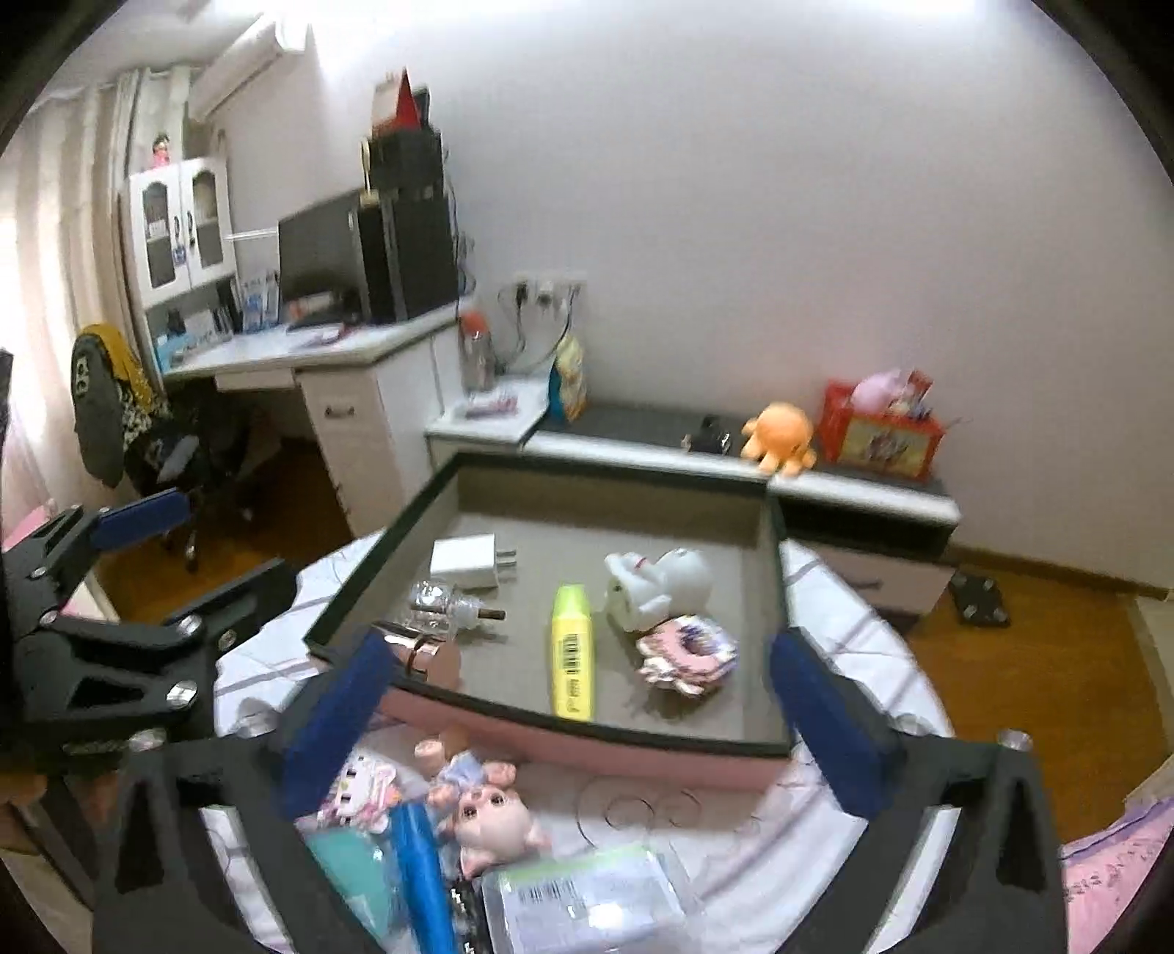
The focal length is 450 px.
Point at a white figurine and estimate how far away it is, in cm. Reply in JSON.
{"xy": [646, 594], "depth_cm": 27.0}
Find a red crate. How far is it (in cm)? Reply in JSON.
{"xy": [894, 445], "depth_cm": 96.8}
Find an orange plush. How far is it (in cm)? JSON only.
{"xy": [780, 432], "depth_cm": 99.9}
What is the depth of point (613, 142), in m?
0.950
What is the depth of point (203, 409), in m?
1.369
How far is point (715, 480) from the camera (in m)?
0.361
